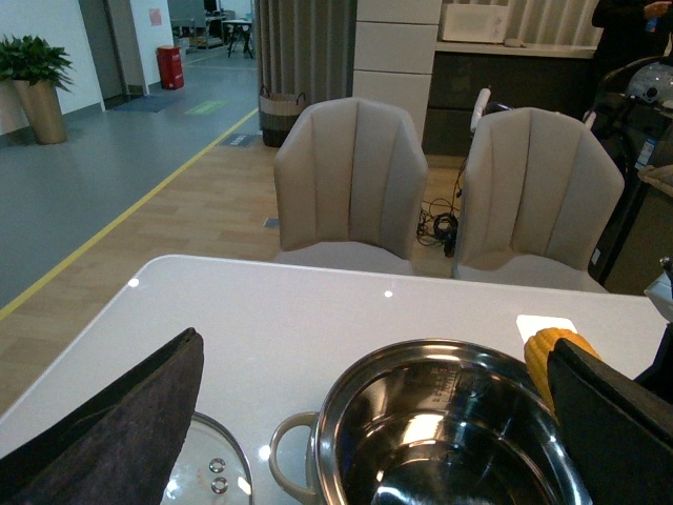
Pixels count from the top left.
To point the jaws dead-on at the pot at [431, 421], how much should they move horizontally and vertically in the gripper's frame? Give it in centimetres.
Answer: Right by 8.6 cm, down by 27.5 cm.
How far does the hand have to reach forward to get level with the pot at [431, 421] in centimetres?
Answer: 19.9 cm.
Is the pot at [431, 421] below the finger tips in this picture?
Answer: Yes.
